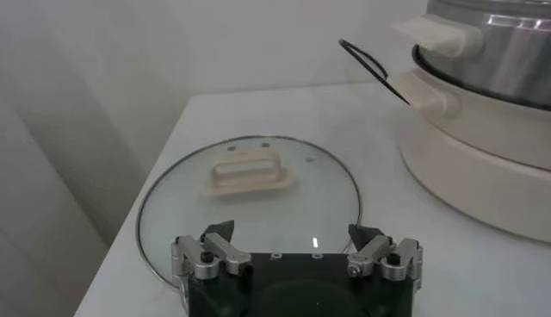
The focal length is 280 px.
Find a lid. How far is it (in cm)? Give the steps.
Location: (270, 183)
Opposite edges: (137, 222), (354, 183)
Apparent size = √((354 − 137)² + (222 − 183)²) = 220 px
Actual size ≈ 28.5 cm
Distance = focal length × actual size / apparent size = 280 × 28.5 / 220 = 36.3 cm
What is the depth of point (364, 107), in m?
0.547
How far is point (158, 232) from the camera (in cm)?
33.8
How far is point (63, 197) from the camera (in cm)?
62.2
